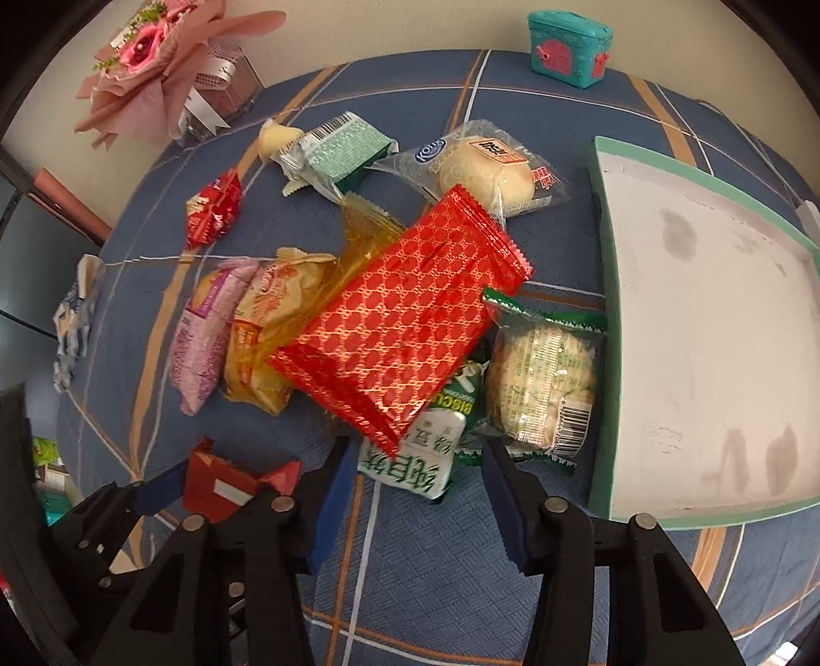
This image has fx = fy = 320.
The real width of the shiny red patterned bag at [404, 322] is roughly 5 centimetres.
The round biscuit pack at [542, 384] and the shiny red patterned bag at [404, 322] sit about 6 centimetres from each other.
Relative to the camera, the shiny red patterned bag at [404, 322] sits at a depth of 12 centimetres.
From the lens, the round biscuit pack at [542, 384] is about 12 centimetres away.
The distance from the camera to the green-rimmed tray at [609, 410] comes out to 12 centimetres.
